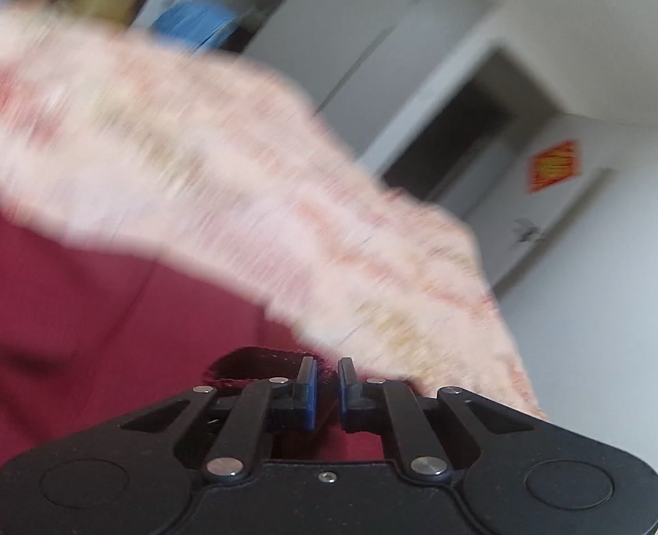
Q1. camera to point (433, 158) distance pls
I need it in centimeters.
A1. 404.6cm

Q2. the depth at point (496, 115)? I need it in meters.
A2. 3.587m

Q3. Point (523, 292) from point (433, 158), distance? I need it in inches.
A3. 94.5in

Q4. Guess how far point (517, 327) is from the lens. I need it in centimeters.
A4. 205.7cm

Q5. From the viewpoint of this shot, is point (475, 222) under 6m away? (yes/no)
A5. Yes

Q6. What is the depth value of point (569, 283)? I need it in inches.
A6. 71.8in

